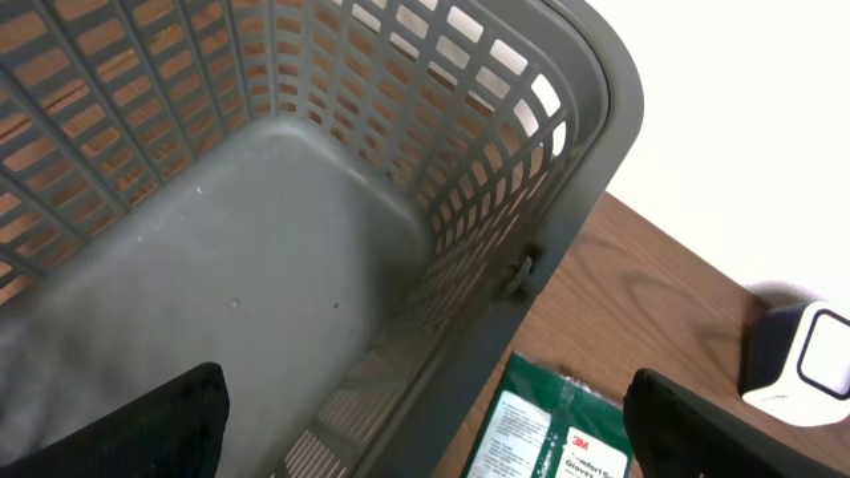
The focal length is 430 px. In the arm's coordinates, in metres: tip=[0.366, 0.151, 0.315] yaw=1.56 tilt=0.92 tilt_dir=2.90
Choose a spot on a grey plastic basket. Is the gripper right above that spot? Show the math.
Grey plastic basket: at (266, 266)
Going straight down, the gripper lands at: (326, 422)
Offset right in the image ~ -0.067 m
Offset up in the image ~ 0.131 m
Image right, in the arm's axes = (cos(yaw), sin(yaw)) = (cos(1.56), sin(1.56)) = (0.011, 1.000)
Image up, in the arm's axes = (-sin(yaw), cos(yaw)) = (-1.000, 0.011)
Move = offset right * image right + offset up * image up = -0.067 * (0.011, 1.000) + 0.131 * (-1.000, 0.011) = (-0.132, -0.066) m
Goal = tip + move = (0.366, 0.151) + (-0.132, -0.066) = (0.234, 0.085) m
Distance to move = sqrt((-0.132)**2 + (-0.066)**2) = 0.148 m
Lined up (within 0.02 m)? 0.148 >= 0.02, so no
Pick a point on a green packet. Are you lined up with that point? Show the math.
Green packet: at (545, 425)
Going straight down, the gripper lands at: (326, 422)
Offset right in the image ~ 0.202 m
Offset up in the image ~ -0.001 m
Image right, in the arm's axes = (cos(yaw), sin(yaw)) = (cos(1.56), sin(1.56)) = (0.011, 1.000)
Image up, in the arm's axes = (-sin(yaw), cos(yaw)) = (-1.000, 0.011)
Move = offset right * image right + offset up * image up = 0.202 * (0.011, 1.000) + (-0.001) * (-1.000, 0.011) = (0.003, 0.202) m
Goal = tip + move = (0.366, 0.151) + (0.003, 0.202) = (0.369, 0.353) m
Distance to move = sqrt(0.003**2 + 0.202**2) = 0.202 m
Lined up (within 0.02 m)? 0.202 >= 0.02, so no
